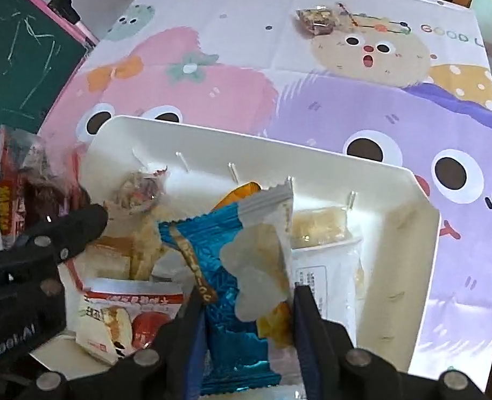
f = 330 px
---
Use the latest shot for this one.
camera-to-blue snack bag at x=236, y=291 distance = 10.7 cm
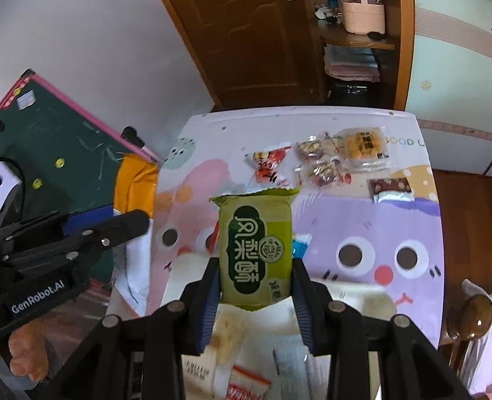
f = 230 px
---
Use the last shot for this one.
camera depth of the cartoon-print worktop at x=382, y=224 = 32.9 cm
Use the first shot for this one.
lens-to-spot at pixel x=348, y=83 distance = 37.9 cm
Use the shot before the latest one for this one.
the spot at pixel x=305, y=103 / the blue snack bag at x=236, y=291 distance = 31.5 cm
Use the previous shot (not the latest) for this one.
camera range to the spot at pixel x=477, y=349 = 23.1 cm
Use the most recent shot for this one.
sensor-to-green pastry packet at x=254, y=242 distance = 11.0 cm
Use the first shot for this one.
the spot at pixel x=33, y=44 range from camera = 59.8 cm
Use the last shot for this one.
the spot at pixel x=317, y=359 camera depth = 21.5 cm
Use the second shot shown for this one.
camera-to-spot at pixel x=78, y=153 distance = 58.2 cm
